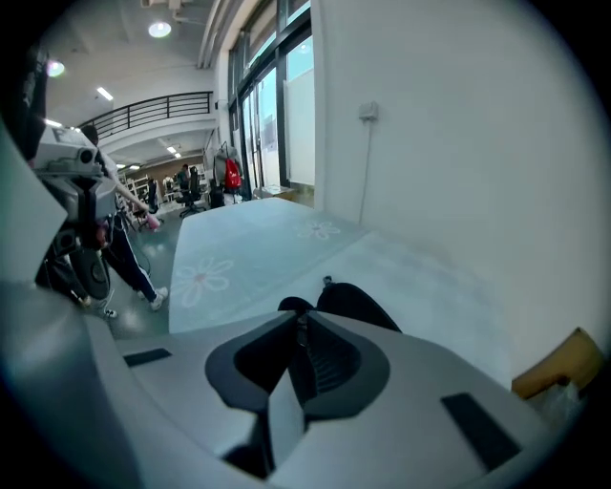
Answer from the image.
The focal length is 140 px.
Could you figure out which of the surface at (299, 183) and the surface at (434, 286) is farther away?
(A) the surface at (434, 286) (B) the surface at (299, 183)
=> (B) the surface at (299, 183)
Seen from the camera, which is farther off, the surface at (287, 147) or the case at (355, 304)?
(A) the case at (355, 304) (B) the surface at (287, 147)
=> (B) the surface at (287, 147)
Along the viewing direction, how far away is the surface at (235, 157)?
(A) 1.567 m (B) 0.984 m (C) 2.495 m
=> (C) 2.495 m
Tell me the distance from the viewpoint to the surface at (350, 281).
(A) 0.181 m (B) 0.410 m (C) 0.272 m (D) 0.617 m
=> (C) 0.272 m
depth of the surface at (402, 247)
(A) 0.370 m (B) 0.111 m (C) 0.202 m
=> (A) 0.370 m
